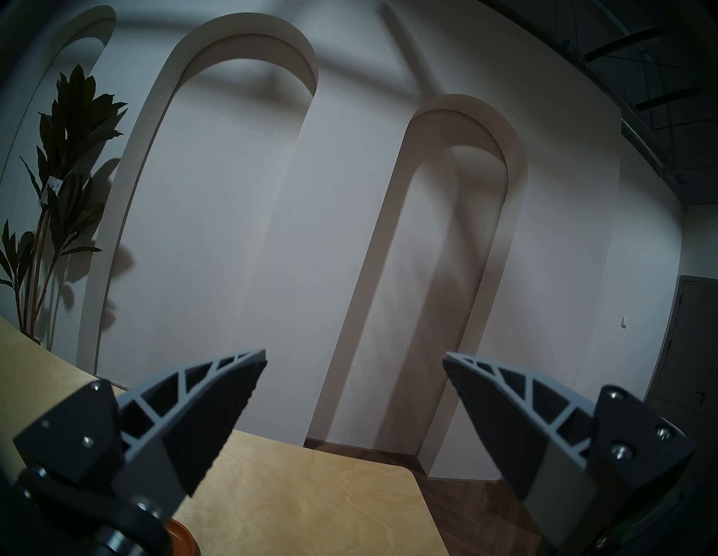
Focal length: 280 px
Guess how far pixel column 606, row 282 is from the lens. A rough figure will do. It's about 1.9 metres away.
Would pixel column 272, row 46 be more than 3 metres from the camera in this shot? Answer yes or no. no
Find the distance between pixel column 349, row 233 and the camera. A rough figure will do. Somewhere near 1.3 metres.
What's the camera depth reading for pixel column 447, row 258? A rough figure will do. I'd say 1.7 metres.
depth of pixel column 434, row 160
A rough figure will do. Roughly 1.6 metres.
